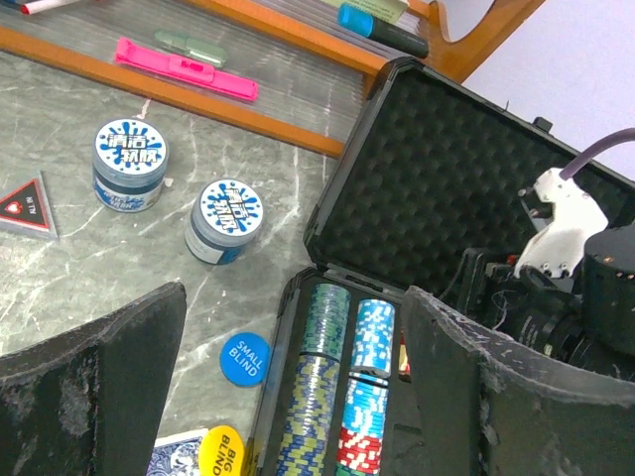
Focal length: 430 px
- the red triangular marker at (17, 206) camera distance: 37.4 centimetres
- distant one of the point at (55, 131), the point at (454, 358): the point at (55, 131)
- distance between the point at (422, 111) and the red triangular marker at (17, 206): 38.1 centimetres
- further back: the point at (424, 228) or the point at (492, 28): the point at (424, 228)
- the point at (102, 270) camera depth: 39.1 centimetres
